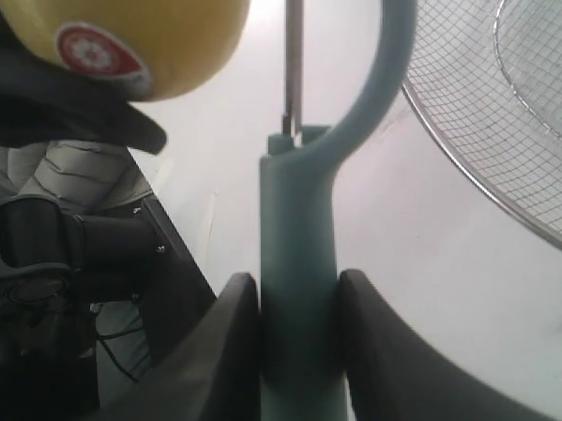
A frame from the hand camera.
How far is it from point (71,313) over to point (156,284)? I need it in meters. I get 0.104 meters.
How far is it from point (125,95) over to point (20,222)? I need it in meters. I get 0.401 meters.
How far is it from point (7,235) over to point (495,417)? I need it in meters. I get 0.471 meters.
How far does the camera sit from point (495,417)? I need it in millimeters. Close to 56 millimeters.
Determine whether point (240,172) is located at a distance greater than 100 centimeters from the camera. no
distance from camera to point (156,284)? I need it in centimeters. 51.9 centimeters, roughly.
